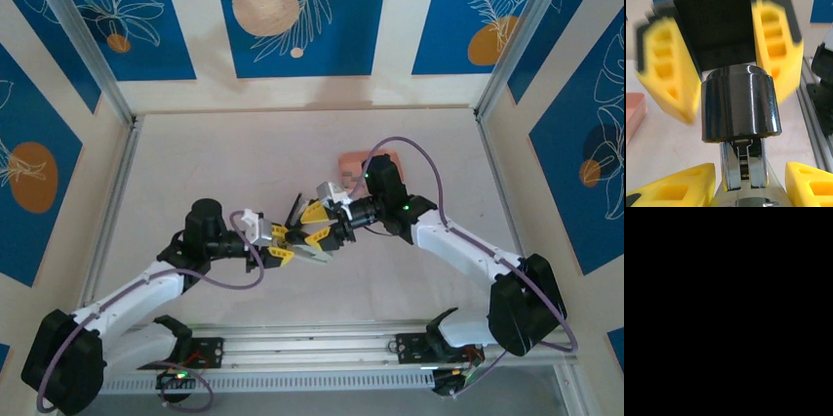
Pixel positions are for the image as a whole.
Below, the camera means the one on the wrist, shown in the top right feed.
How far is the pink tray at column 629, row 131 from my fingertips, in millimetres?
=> 365
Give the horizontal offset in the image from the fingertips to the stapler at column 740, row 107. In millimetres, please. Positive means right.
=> -4
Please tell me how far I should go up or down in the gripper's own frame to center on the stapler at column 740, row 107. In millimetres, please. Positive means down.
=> -46
